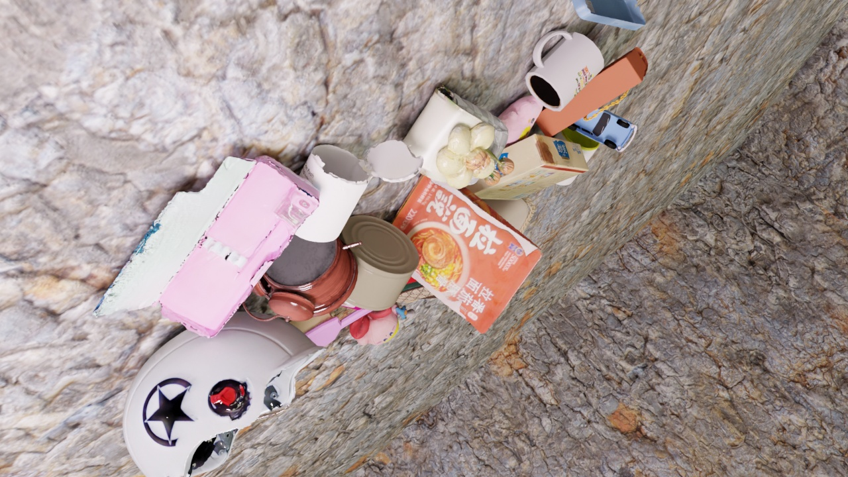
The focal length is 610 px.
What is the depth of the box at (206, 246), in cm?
65.7
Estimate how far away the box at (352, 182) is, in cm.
73.3
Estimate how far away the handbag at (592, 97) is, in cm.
99.0
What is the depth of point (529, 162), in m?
1.023
